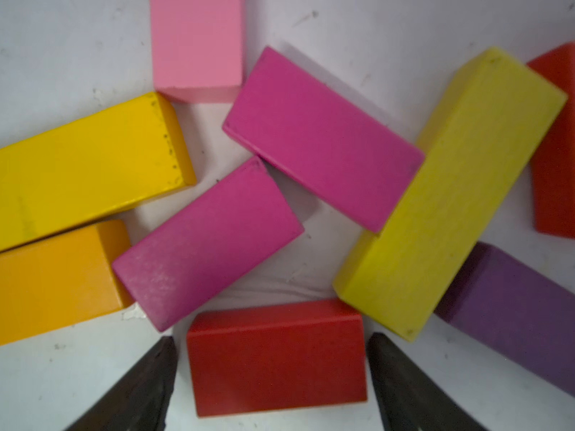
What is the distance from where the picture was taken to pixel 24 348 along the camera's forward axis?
9.4 cm

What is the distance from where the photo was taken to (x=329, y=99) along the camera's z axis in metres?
0.08

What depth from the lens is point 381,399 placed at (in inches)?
3.55

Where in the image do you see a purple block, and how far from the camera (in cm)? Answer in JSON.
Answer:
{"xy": [533, 321], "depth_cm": 9.0}

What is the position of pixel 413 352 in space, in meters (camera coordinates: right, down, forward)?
(0.051, 0.052, 0.105)

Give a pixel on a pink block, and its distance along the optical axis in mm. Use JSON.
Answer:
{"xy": [197, 48], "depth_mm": 74}

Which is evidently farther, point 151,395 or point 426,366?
point 426,366

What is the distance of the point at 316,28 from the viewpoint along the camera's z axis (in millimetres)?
88

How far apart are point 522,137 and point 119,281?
144 millimetres

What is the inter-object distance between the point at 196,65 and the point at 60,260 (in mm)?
77

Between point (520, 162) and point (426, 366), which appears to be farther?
point (426, 366)

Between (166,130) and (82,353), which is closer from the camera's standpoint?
(166,130)

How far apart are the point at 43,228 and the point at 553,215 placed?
7.08 inches

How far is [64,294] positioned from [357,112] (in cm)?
11.5

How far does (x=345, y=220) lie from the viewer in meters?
0.10

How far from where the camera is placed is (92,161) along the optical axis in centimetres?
7.5

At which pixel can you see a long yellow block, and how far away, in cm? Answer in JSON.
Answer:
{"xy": [51, 175], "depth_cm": 7.5}

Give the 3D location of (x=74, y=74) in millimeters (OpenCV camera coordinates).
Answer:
(-80, -50, 84)

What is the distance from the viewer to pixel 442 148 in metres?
0.08

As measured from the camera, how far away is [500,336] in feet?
0.30

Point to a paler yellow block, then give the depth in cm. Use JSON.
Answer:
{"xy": [450, 194], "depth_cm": 8.4}
